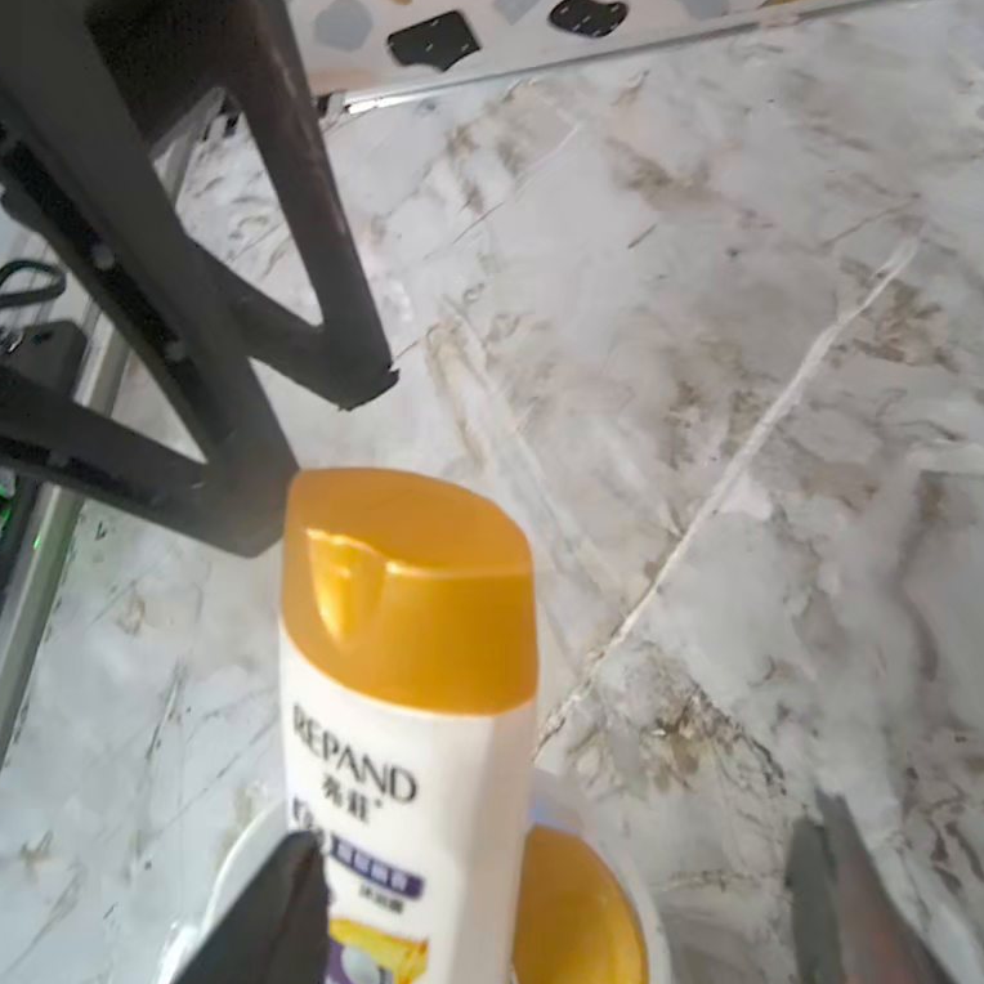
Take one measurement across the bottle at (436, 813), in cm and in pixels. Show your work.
True size ≈ 3.4 cm
Edges: (287, 813), (527, 813)
Apparent size = 527 − 287 = 240 px
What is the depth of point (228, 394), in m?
0.118
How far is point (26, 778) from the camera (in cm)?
30.8
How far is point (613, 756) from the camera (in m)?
0.275
